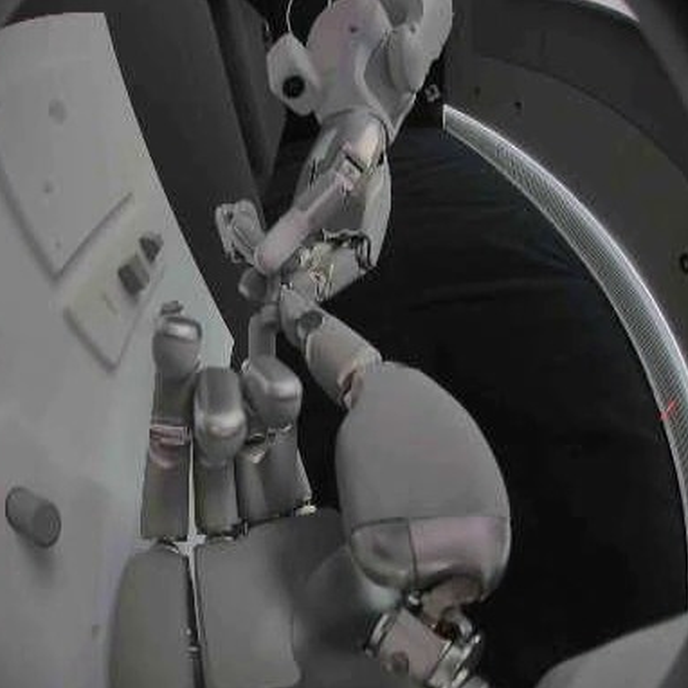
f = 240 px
need distance the point at (134, 535) to the point at (181, 290)
(in centimetres) Roughly is fine.
=> About 20 cm apart.
please estimate depth for the point at (125, 497)
(in centimetres) Roughly is fine.
=> Its depth is about 11 cm.
So how far away from us is the point at (152, 220) in this picture (centimetres)? Roughly is fine.
=> The depth is 18 cm.
Which lies at a shorter distance from the camera: the point at (101, 413) or the point at (181, 290)?
=> Pretty sure it's the point at (101, 413).
Given the point at (134, 469) and the point at (258, 137), return the one closer to the camera.
=> That would be the point at (134, 469).
is the camera less than 8.1 cm away from the point at (134, 535)
=> no
how far apart the point at (101, 413) and the point at (125, 497)
(in centimetres) Roughly is fine.
=> Somewhere around 5 cm.
